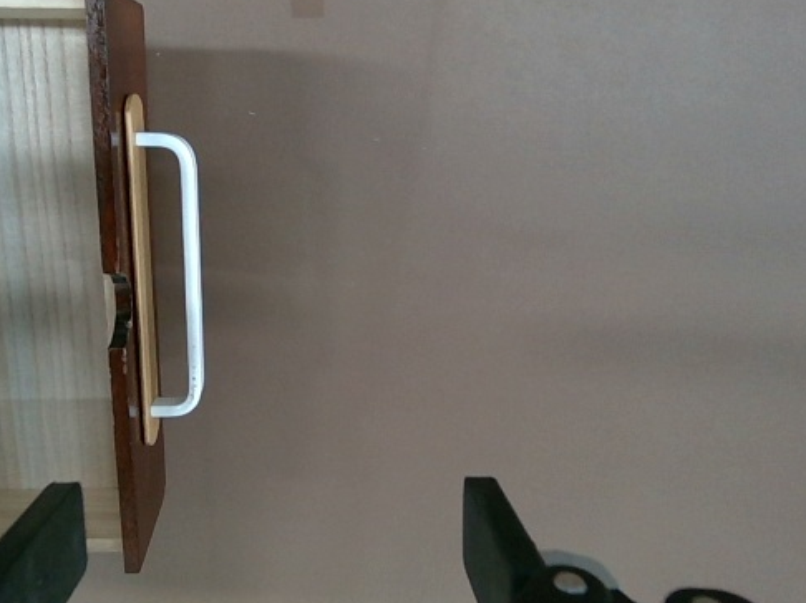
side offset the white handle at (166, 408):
3 inches left
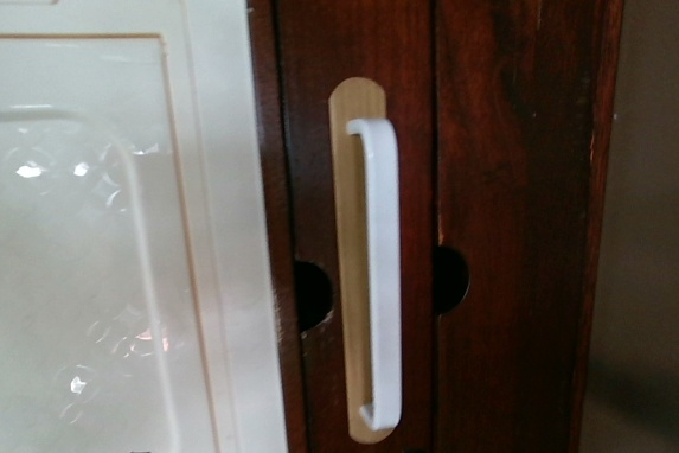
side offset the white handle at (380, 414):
2 inches right
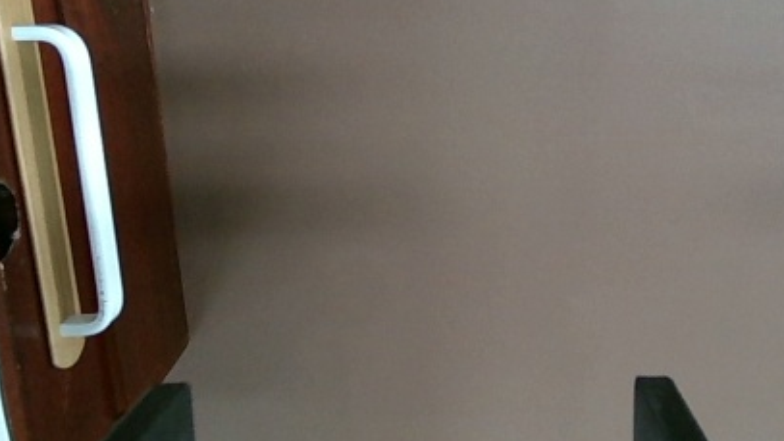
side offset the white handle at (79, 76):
8 inches left
